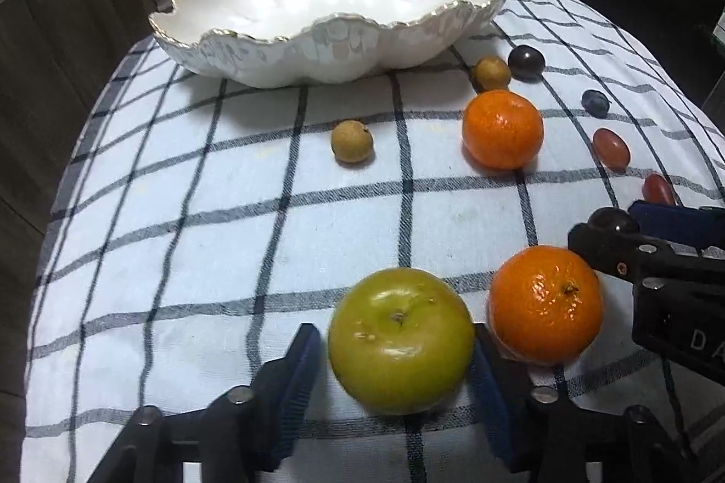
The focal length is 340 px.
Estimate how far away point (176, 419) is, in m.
0.06
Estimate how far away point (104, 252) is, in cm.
14.9
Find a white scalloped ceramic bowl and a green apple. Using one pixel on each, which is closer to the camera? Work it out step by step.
White scalloped ceramic bowl: pixel (305, 9), depth ≈ 26.5 cm
Green apple: pixel (400, 333), depth ≈ 9.0 cm
Compare the depths: 9.0 < 26.5
Closer to the camera: green apple
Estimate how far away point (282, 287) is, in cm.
14.1
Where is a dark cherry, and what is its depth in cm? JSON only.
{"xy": [525, 61], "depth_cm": 20.1}
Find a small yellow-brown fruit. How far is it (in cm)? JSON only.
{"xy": [351, 138], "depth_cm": 16.2}
